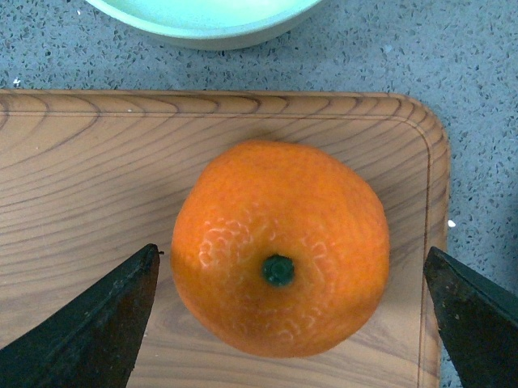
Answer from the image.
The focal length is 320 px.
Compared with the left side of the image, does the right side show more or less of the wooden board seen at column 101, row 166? Less.
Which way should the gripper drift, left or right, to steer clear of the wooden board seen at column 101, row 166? Right.
